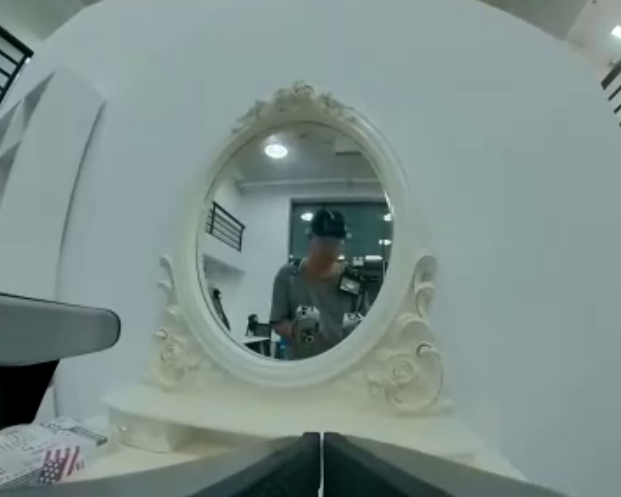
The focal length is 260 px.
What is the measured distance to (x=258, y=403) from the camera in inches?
18.73

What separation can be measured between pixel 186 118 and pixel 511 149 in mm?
873

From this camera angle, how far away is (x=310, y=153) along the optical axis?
656 millimetres

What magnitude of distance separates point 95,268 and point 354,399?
2.665ft

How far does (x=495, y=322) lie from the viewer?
450 millimetres

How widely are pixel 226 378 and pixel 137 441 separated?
0.744 ft

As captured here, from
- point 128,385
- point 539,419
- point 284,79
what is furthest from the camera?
point 284,79

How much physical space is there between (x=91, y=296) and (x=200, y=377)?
0.464 metres

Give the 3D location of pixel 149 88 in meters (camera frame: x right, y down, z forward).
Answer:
(-0.575, -0.601, 0.843)

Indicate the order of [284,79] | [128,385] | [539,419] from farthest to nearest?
[284,79], [128,385], [539,419]

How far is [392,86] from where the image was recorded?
25.04 inches

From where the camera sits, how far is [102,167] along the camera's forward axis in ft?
2.611

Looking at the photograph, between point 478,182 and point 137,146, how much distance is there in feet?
3.152

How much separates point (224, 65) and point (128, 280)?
2.306 feet

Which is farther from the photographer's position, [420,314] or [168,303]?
[168,303]

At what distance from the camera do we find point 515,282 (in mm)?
466

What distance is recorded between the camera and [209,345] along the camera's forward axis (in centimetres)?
51.7

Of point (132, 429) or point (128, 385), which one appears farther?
point (128, 385)

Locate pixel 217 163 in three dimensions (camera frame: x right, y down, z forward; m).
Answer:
(-0.231, -0.218, 0.653)

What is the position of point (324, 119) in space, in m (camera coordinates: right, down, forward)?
(0.032, -0.319, 0.641)

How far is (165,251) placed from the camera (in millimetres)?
618

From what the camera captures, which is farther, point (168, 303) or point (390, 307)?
point (168, 303)

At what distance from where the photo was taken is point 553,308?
0.437 metres
